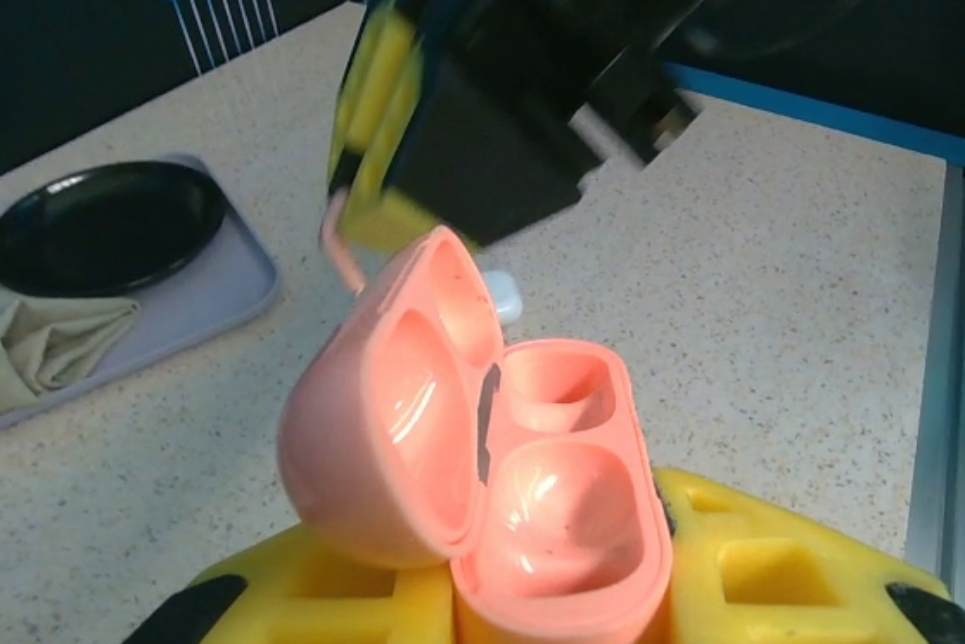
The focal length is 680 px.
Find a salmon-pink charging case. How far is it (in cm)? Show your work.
Pixel: (433, 444)
Edges: (341, 327), (651, 618)
Size in pixels = sqrt((651 - 341)^2 + (618 - 327)^2) = 425 px
Physical size: about 3.9 cm
Distance from the camera = focal length * physical size / size in pixels = 680 * 3.9 / 425 = 6.2 cm
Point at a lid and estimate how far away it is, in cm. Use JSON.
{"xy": [386, 418], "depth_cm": 5.7}
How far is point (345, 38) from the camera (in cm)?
76.2
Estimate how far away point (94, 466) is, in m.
0.36
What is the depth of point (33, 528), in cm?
33.4
